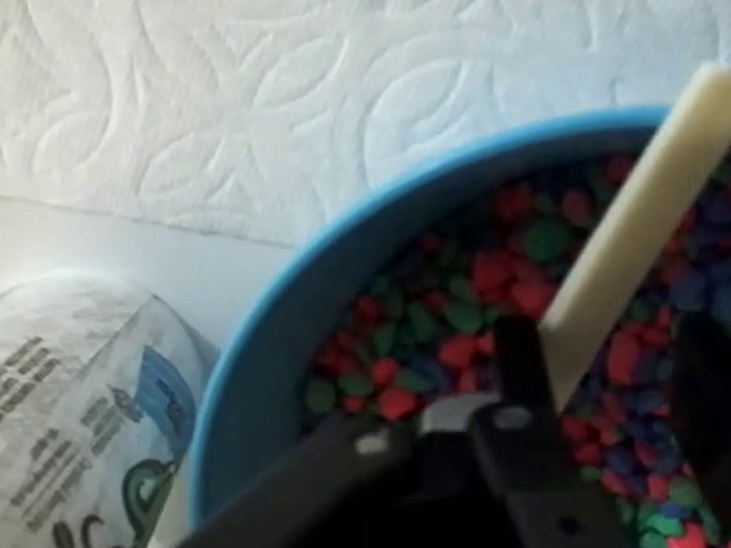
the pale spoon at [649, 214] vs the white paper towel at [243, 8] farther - The white paper towel
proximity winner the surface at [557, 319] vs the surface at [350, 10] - The surface at [557, 319]
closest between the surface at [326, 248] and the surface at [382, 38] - The surface at [326, 248]
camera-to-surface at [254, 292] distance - 0.24m
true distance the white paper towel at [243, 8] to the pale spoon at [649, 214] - 0.11m
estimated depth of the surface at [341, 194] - 0.22m
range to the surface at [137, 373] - 0.21m
